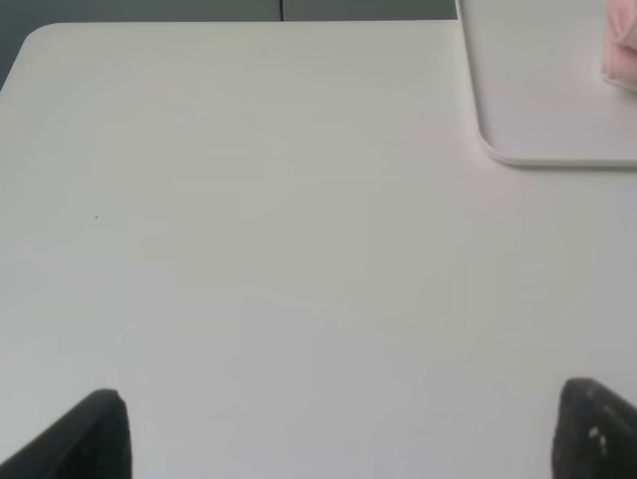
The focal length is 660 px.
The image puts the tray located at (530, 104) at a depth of 599 mm.
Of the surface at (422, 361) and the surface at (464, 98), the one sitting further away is the surface at (464, 98).
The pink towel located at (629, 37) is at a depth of 570 mm.
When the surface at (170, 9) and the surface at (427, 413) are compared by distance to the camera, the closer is the surface at (427, 413).
